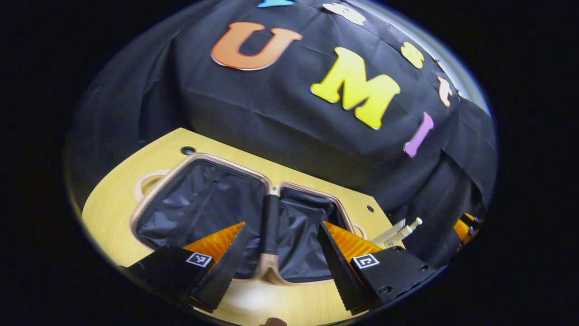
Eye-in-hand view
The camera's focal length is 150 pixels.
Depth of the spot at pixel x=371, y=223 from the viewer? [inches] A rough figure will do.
20 in
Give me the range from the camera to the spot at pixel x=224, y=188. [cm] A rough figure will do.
29 cm
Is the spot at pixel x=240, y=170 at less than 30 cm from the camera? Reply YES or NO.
NO
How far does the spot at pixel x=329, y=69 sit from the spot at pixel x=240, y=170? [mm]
481 mm
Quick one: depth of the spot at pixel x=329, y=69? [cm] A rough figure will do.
39 cm
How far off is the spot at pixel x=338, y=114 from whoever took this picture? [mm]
479 mm
